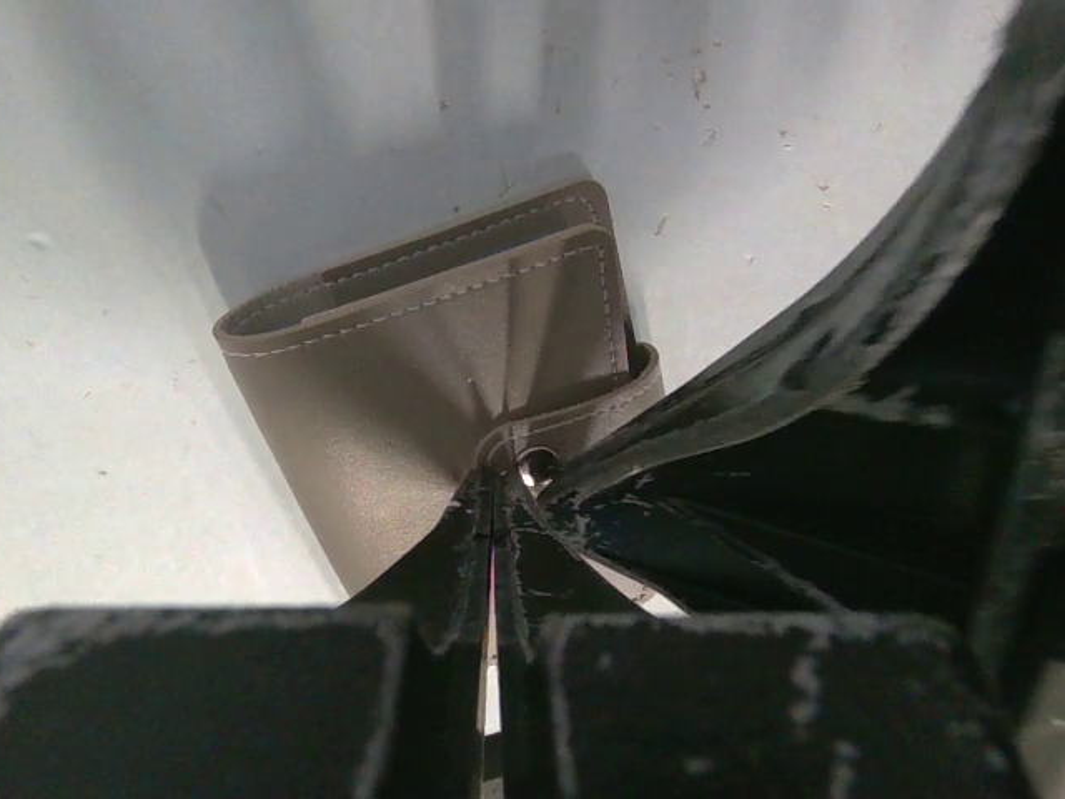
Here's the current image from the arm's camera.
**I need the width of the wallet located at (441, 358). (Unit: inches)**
2.0 in.

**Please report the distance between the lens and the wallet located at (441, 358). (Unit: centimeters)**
13.4 cm.

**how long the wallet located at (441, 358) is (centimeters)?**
7.5 cm.

